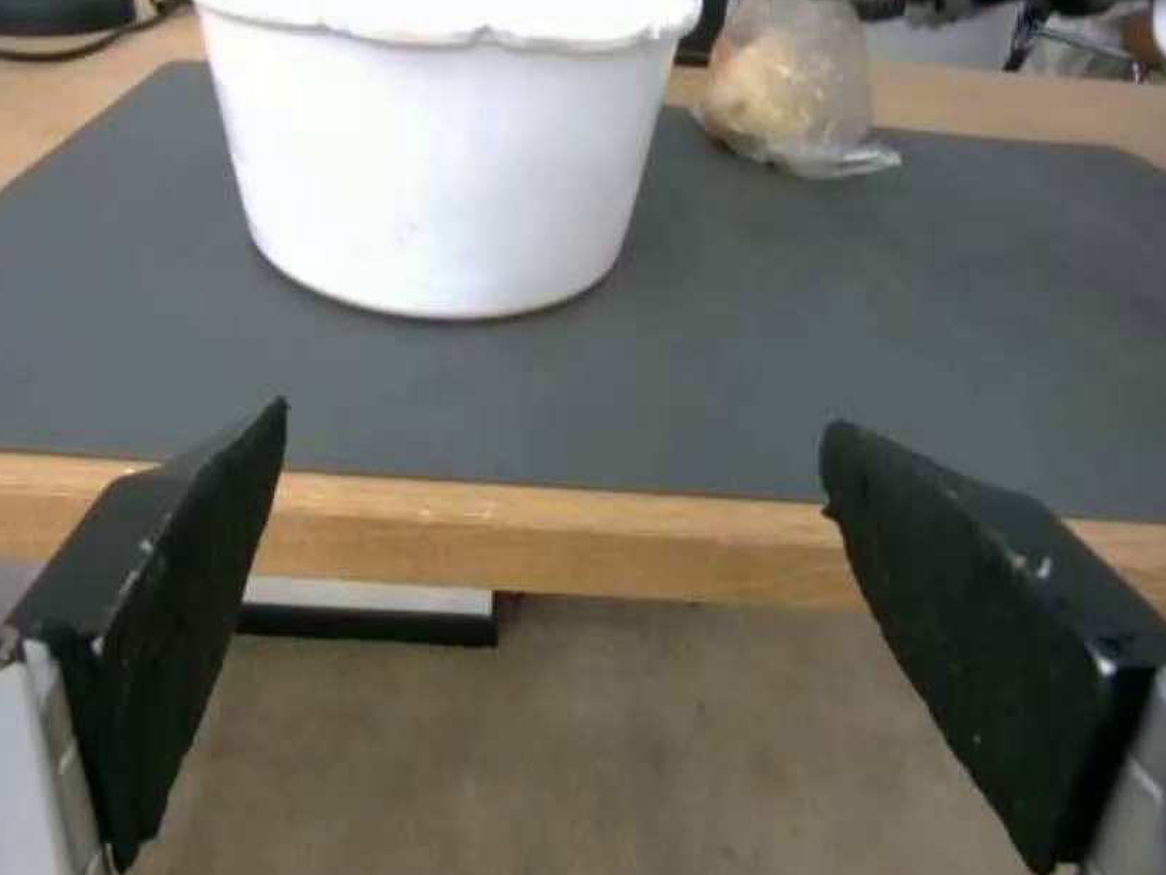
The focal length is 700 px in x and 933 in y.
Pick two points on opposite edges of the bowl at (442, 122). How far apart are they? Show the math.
True size: about 17.5 cm
Opposite edges: (223, 122), (655, 122)
Apparent size = 655 - 223 = 432 px
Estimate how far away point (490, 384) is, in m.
0.26
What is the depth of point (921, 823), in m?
1.02
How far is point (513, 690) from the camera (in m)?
1.13
